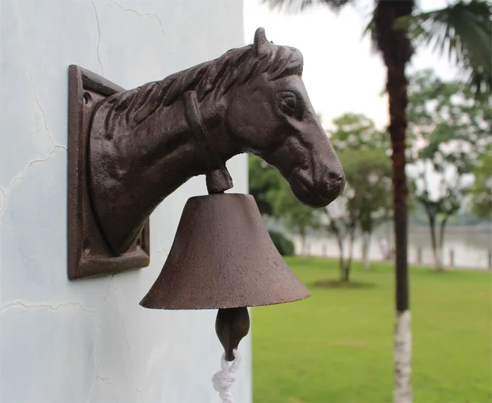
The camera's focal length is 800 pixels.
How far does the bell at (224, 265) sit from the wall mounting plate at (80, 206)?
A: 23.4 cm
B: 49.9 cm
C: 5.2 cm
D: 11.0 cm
D
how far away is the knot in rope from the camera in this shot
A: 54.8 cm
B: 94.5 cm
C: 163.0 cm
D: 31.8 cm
A
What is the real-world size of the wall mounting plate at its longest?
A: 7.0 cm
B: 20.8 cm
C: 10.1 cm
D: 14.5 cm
D
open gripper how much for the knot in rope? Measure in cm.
1.5 cm
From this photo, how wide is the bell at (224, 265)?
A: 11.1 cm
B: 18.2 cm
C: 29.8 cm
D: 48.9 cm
A
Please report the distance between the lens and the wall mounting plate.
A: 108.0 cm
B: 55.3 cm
B
